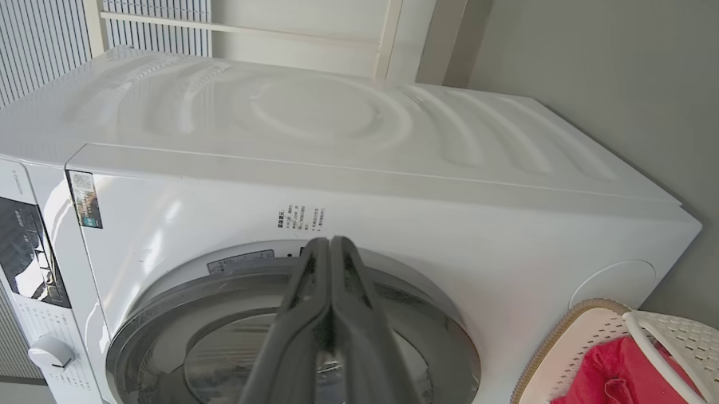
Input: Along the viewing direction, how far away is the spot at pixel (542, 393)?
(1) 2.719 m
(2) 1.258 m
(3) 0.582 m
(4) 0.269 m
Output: 3
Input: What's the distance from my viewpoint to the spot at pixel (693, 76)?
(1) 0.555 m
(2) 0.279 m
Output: 1
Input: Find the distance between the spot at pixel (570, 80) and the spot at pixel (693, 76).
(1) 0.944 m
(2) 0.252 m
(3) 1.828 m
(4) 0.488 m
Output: 2
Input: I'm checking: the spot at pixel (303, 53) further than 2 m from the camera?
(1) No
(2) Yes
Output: 1
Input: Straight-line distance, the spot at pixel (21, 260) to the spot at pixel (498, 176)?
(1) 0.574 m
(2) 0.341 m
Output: 1
